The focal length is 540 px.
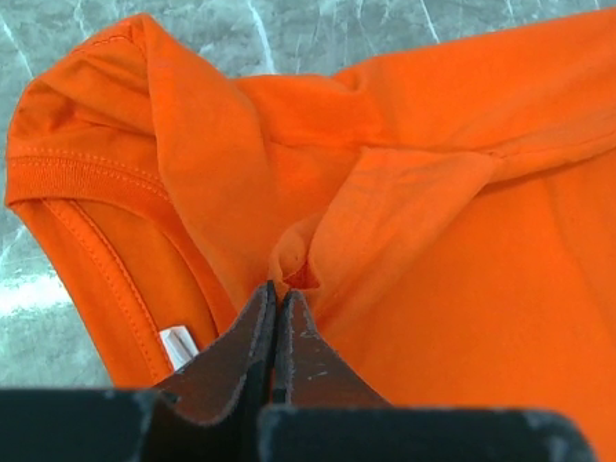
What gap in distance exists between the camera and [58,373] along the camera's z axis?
247 millimetres

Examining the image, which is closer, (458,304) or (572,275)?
(458,304)

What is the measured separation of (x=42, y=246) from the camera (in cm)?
24.7

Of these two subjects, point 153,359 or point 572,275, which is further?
point 572,275

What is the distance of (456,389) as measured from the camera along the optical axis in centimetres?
30.2

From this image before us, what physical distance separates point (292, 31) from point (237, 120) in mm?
86

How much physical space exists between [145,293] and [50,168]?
0.072 metres

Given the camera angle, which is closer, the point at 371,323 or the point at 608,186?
the point at 371,323

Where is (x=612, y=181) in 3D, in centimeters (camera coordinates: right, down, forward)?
(20.2, -3.3, 35.8)

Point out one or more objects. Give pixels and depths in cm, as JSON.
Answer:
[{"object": "white neck label", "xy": [179, 346], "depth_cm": 25.3}]

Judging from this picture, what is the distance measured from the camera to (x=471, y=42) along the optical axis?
0.334 m

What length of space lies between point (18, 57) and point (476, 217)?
261mm

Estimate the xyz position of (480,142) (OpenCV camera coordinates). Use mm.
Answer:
(100, -51, 314)

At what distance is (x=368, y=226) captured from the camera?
243 mm

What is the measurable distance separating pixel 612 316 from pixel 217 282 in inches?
9.88

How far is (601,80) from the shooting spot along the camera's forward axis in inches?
13.76

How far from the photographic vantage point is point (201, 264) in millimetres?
266

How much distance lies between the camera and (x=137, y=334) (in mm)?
253
